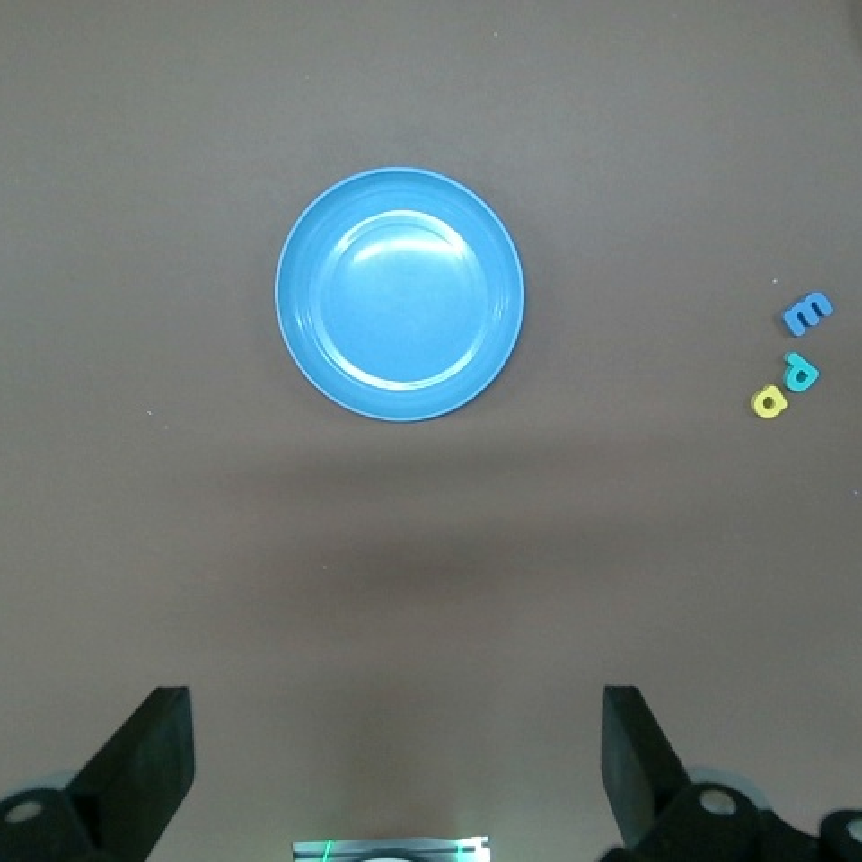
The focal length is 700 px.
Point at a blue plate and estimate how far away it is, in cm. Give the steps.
Location: (399, 297)
Endpoints: (400, 167), (400, 421)
Size in pixels = 421 - 167 = 254 px
Actual size ≈ 19.8 cm
Distance = focal length · actual size / size in pixels = 700 · 19.8 / 254 = 54.6 cm
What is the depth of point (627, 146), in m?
0.55
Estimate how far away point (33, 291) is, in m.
0.57
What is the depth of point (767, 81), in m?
0.54
